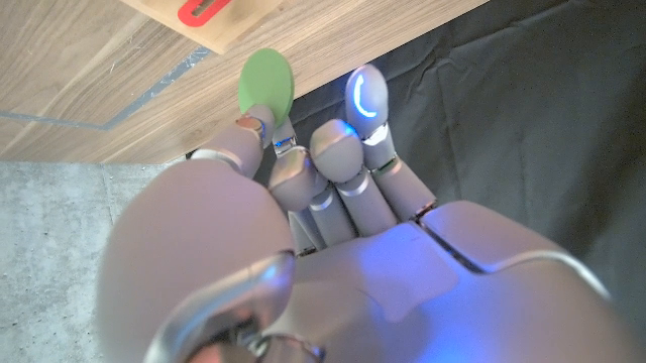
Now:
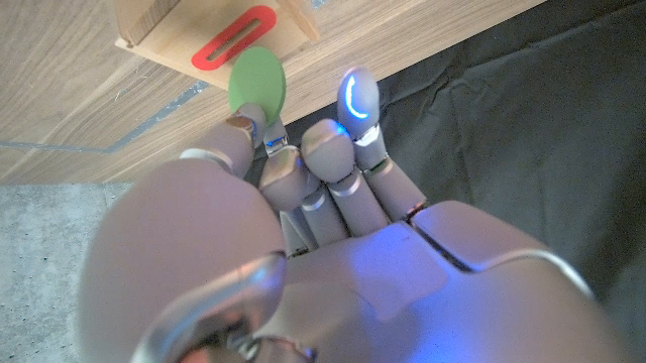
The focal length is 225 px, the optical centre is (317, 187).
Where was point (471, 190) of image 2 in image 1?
[456, 166]
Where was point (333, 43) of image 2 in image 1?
[320, 18]
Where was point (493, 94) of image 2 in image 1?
[477, 73]
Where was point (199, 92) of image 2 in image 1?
[192, 66]
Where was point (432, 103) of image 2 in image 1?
[420, 82]
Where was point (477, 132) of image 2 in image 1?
[463, 110]
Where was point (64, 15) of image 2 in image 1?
out of view
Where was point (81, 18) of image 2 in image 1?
out of view
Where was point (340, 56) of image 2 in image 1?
[328, 33]
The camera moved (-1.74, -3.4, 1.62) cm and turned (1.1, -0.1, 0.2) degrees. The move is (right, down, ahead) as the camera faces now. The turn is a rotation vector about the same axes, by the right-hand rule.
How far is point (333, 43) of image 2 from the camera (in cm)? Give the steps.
In image 1: (320, 18)
Lens distortion: small, but non-square pixels can throw off triangulation
Depth by eye ~ 31.5 cm
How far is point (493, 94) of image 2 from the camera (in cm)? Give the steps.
In image 1: (477, 73)
Lens distortion: small, but non-square pixels can throw off triangulation
Depth by eye ~ 40.2 cm
